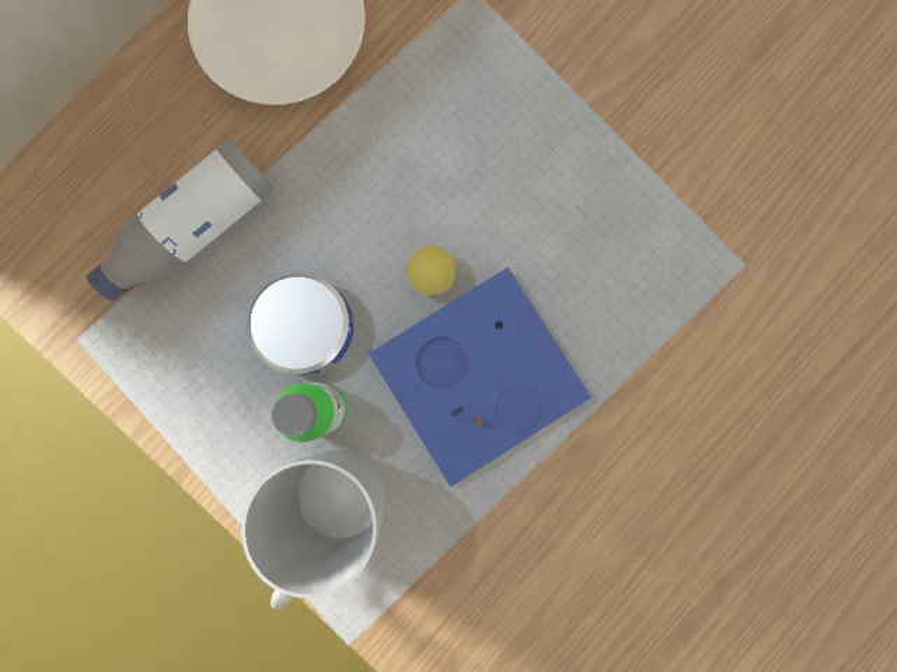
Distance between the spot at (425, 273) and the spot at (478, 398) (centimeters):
12
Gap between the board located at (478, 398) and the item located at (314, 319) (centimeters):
2
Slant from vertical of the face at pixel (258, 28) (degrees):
90
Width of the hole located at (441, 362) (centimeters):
4
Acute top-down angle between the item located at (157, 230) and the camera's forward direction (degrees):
50
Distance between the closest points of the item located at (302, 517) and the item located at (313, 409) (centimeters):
1
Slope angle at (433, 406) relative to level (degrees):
0
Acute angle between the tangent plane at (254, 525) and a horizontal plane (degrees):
89
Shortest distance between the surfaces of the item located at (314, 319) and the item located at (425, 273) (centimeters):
6
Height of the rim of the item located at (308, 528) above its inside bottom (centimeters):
11
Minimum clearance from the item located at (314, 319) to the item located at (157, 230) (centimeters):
6
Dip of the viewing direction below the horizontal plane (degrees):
86
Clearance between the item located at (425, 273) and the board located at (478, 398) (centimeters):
1
